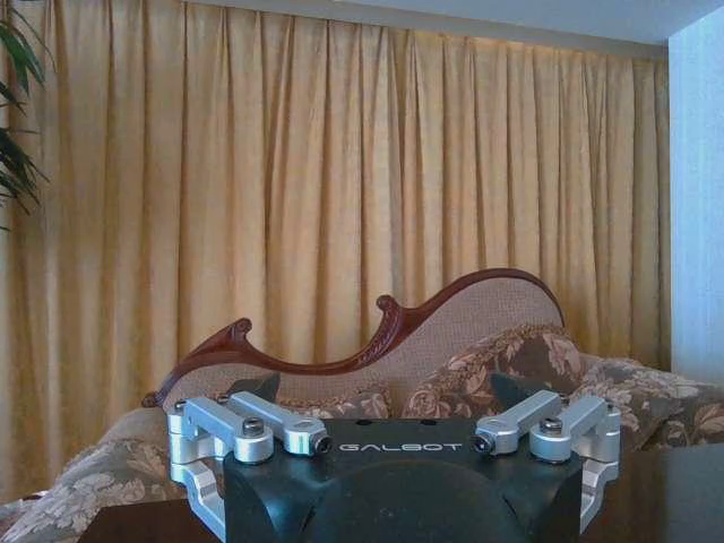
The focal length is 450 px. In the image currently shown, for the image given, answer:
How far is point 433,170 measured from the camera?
2.361m

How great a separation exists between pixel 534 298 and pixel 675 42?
1.537 meters

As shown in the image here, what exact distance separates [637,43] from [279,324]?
7.630ft

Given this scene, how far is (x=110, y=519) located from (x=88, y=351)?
1.802m

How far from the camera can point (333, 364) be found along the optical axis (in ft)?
5.607

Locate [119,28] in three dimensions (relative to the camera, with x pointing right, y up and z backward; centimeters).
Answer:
(-110.4, 112.4, -200.0)

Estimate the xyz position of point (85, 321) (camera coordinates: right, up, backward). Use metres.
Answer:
(-1.244, -0.200, -1.982)

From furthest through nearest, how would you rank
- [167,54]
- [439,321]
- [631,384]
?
[167,54] → [439,321] → [631,384]

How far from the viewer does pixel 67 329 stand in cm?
195.1

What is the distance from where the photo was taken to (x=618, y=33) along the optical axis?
2.208 metres

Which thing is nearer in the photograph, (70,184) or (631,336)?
(70,184)

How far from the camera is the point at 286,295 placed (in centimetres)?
219.5

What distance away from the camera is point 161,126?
204.6 centimetres

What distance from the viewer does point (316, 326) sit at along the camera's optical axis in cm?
221.8

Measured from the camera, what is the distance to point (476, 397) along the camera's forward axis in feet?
4.973

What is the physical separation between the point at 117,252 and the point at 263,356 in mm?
921

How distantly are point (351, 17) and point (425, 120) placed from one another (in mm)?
626

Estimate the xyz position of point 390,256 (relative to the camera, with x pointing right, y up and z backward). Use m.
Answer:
(0.137, 0.106, -2.249)

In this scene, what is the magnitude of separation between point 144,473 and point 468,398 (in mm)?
994

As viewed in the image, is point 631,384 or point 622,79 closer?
point 631,384

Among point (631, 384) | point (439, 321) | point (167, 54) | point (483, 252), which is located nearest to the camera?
point (631, 384)

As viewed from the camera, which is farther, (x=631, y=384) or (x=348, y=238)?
(x=348, y=238)

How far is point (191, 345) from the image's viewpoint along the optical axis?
2.088 metres
